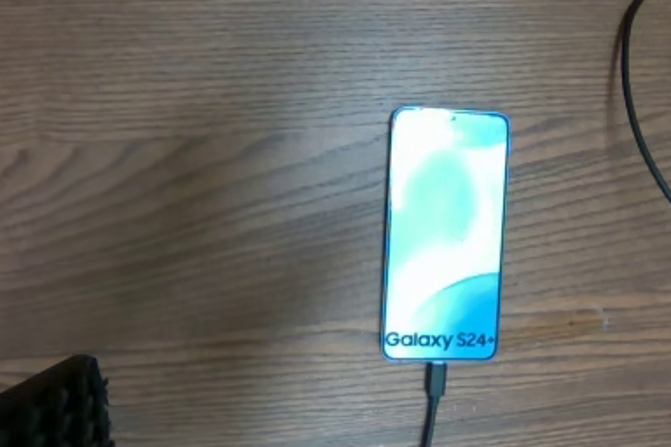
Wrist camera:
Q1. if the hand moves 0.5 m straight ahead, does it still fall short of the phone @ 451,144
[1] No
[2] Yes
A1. [1]

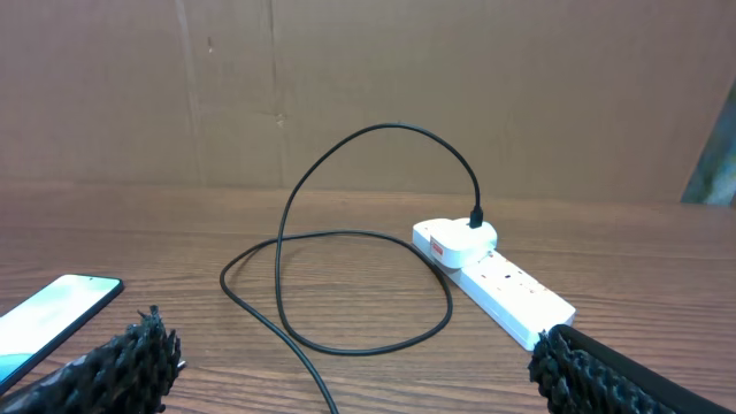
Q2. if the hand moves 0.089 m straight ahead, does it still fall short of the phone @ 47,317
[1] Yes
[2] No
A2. [1]

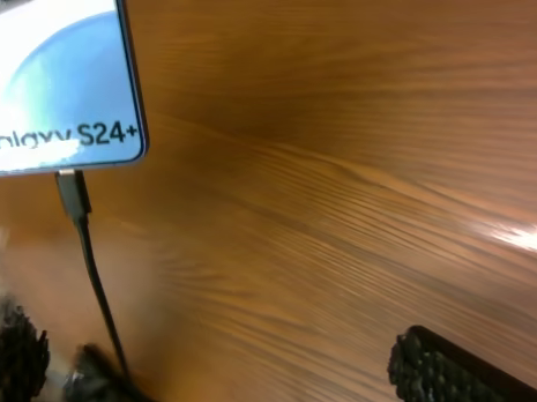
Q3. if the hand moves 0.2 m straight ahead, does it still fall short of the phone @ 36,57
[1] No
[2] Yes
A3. [1]

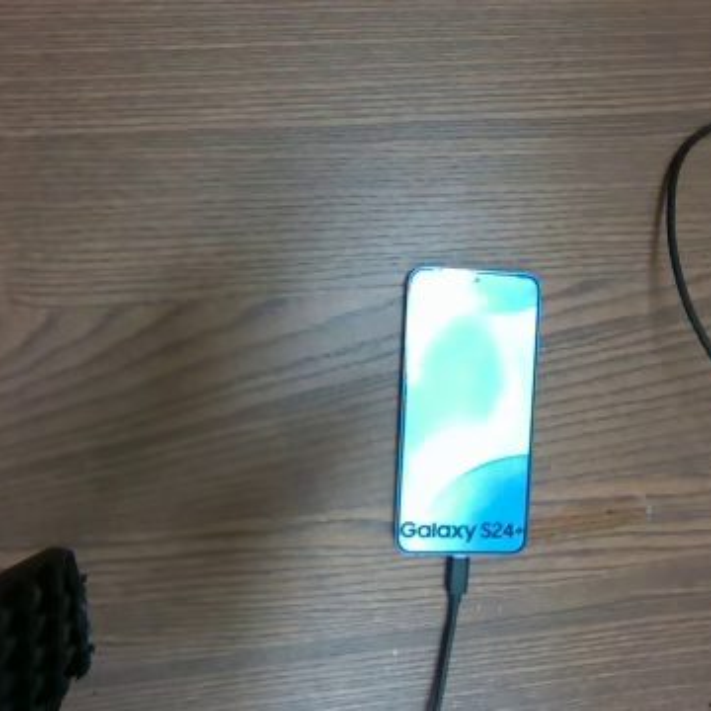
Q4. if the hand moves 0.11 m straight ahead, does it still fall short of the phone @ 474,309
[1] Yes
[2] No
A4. [1]

